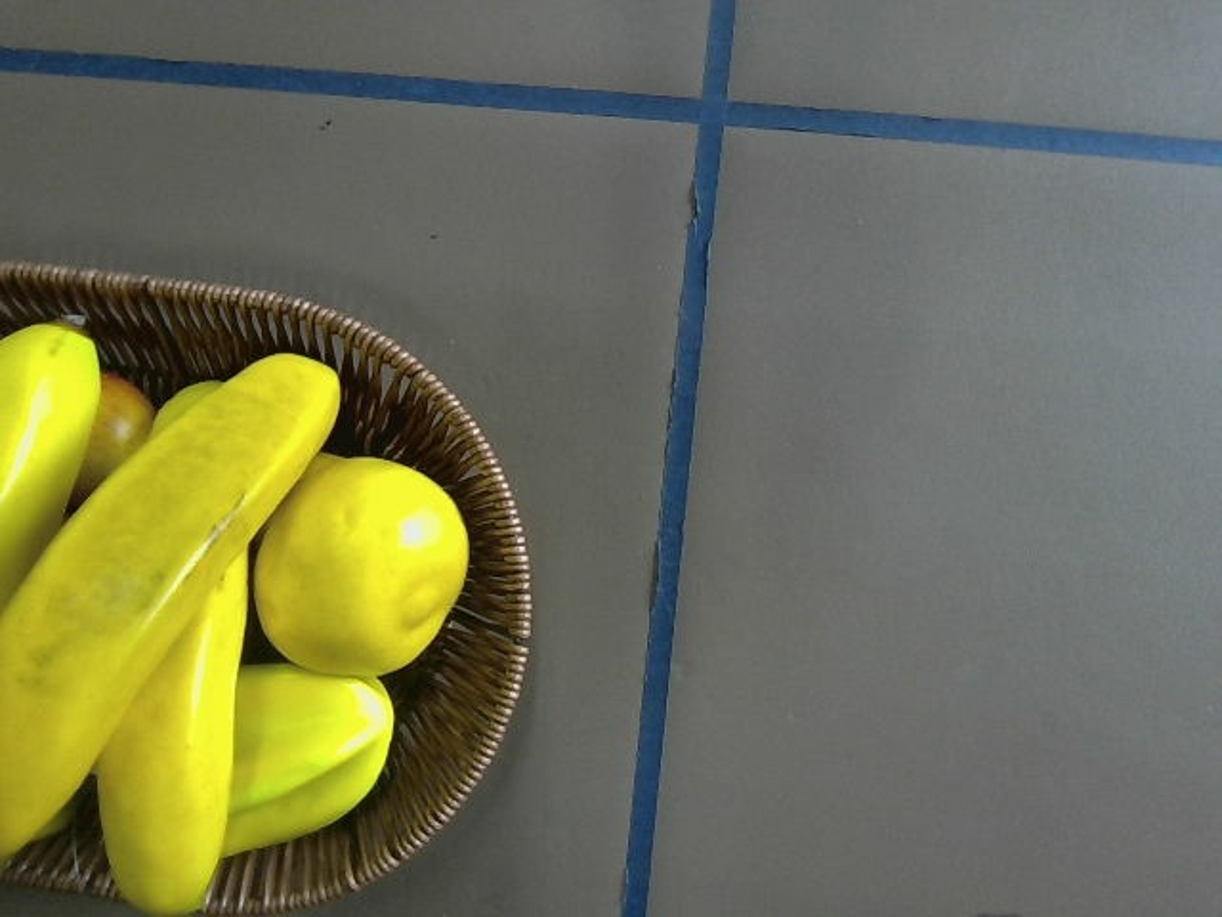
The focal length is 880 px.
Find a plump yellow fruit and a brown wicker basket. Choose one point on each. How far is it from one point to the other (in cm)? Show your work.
Plump yellow fruit: pixel (363, 553), depth ≈ 29.3 cm
Brown wicker basket: pixel (167, 335), depth ≈ 34.3 cm
Offset in the image plane ≈ 12.0 cm
Depth offset = 34.3 − 29.3 = 5.0 cm
Straight-line distance = √(offset in the image plane² + depth offset²) = √(12.0² + 5.0²) = 13.0 cm
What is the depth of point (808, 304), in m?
0.360
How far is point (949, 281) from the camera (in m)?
0.358
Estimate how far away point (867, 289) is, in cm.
35.9
